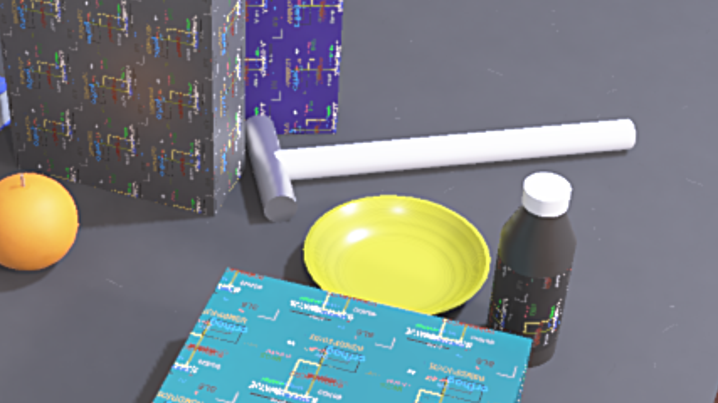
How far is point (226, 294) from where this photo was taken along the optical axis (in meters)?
0.958

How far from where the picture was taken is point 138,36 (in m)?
1.035

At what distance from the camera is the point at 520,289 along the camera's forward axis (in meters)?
0.964

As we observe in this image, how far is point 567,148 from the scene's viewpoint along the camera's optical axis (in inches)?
46.99

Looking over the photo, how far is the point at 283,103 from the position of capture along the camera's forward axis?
119.1 centimetres

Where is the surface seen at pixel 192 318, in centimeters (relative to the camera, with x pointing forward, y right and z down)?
(102.8, -12.1, 8.5)

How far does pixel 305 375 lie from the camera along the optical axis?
35.56 inches

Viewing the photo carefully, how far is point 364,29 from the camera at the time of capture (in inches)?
53.17

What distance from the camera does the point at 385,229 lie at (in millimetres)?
1107

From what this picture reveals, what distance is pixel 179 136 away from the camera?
3.547 ft
